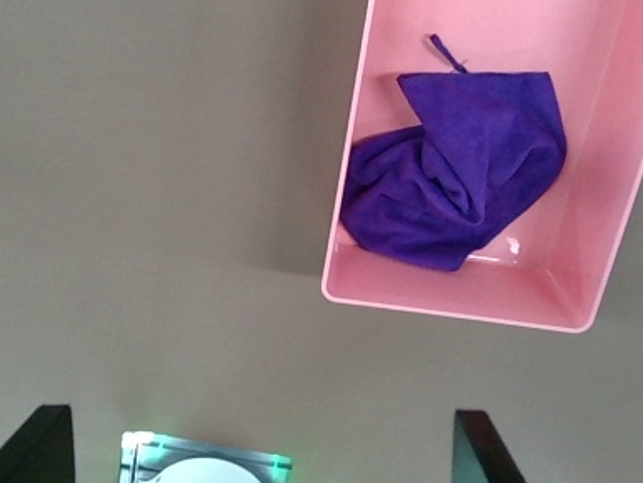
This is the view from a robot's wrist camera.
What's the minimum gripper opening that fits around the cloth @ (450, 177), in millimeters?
Roughly 193 mm.

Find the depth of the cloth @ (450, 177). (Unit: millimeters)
Its depth is about 558 mm.

